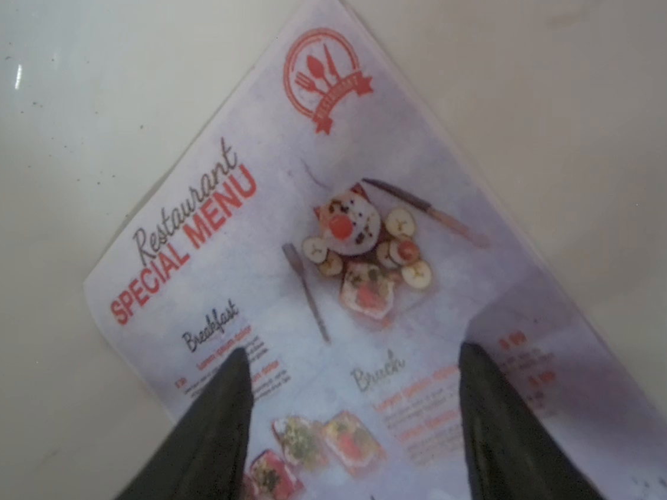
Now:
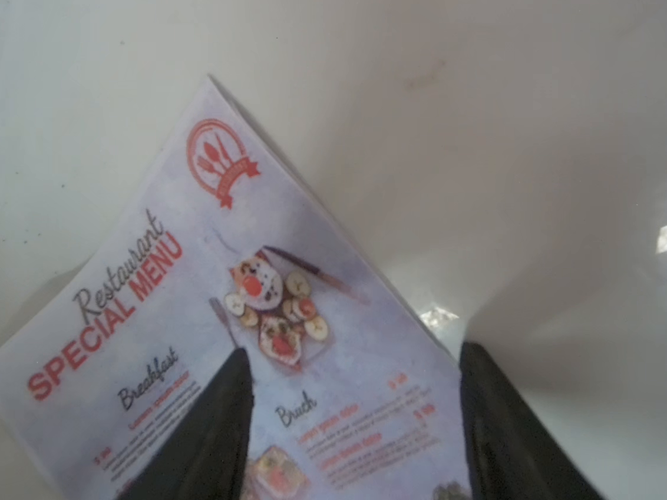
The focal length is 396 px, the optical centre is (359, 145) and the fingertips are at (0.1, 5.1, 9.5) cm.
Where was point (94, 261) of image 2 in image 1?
[154, 200]
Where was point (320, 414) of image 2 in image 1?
[407, 377]
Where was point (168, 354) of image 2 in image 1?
[227, 307]
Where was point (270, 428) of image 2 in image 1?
[342, 392]
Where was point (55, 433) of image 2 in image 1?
[139, 353]
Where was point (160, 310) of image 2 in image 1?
[219, 259]
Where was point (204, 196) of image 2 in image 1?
[297, 120]
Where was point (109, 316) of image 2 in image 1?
[163, 261]
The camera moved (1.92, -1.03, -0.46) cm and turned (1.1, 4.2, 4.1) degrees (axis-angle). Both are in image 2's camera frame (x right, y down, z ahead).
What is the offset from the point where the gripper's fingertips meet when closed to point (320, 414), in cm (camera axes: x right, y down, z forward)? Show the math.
Same point in image 1: (407, 377)
Lens distortion: small
With the camera's turn undone = (407, 377) rotated by (-1.1, -4.2, -4.1) degrees = (395, 382)
Shift in x = 395 - 320 = 75 px
Pixels from centre = 395 - 359 = 36 px
Depth = (focal length × move right - pixels from centre × move ahead) / shift = (396 × 1.92 - 36 × (-0.46)) / 75 = (760.32 - (-16.56)) / 75 = 776.88 / 75 = 10.4 cm
Right of the camera ≈ -1.0 cm
Down from the camera ≈ 6.6 cm
From the fingertips = (right, down, depth) - fingertips = (-1.0, 6.6, 10.4) - (0.1, 5.1, 9.5) = (-1.1, 1.5, 0.9) cm
Would closing now pinch that exact spot? maybe
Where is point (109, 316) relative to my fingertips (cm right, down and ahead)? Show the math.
Same point in image 1: (163, 261)
Lens distortion: small
With the camera's turn undone = (163, 261) rotated by (-1.1, -4.2, -4.1) degrees = (134, 290)
Shift in y = 290 - 316 = -26 px
Pixels from centre = 290 - 145 = 145 px
Depth = (focal length × move down - pixels from centre × move ahead) / shift = (396 × (-1.03) - 145 × (-0.46)) / (-26) = (-407.88 - (-66.7)) / (-26) = -341.18 / (-26) = 13.1 cm
Right of the camera ≈ -8.3 cm
Down from the camera ≈ 5.3 cm
From the fingertips = (right, down, depth) - fingertips = (-8.3, 5.3, 13.1) - (0.1, 5.1, 9.5) = (-8.4, 0.2, 3.6) cm
Would closing now pinch that exact spot? no
